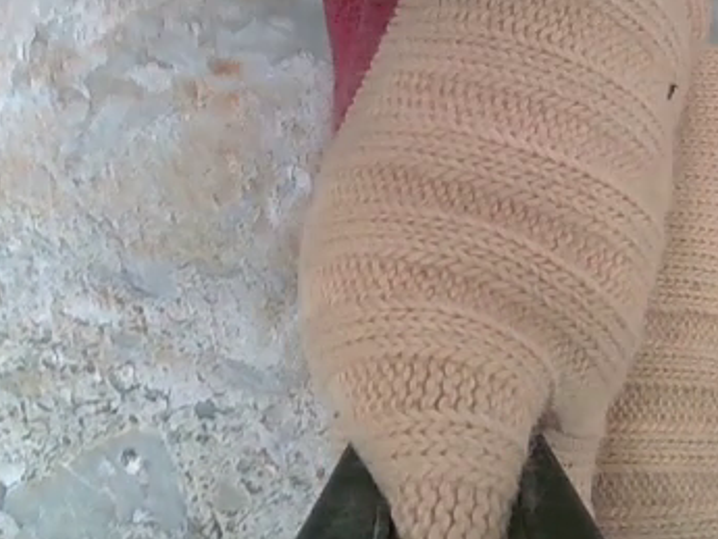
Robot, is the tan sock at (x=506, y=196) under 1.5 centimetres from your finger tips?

No.

